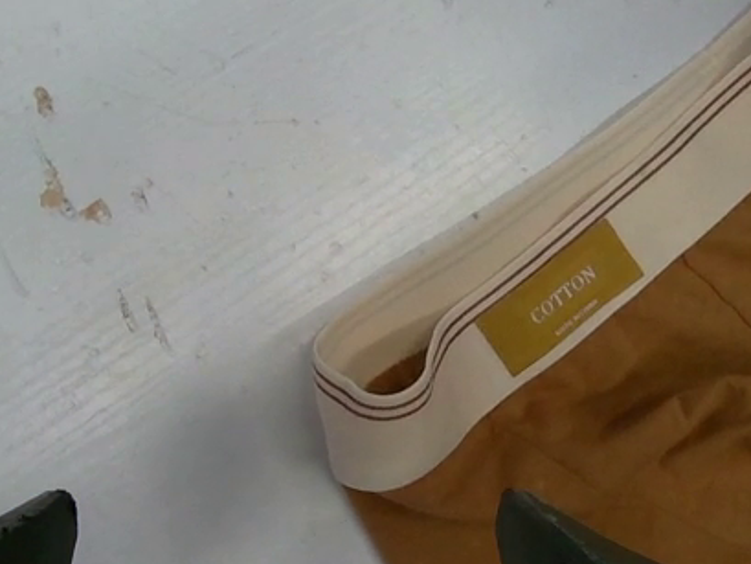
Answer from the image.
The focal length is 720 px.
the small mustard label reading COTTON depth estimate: 239 mm
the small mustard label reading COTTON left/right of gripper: right
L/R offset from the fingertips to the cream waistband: 131 mm right
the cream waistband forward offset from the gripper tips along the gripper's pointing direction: 139 mm
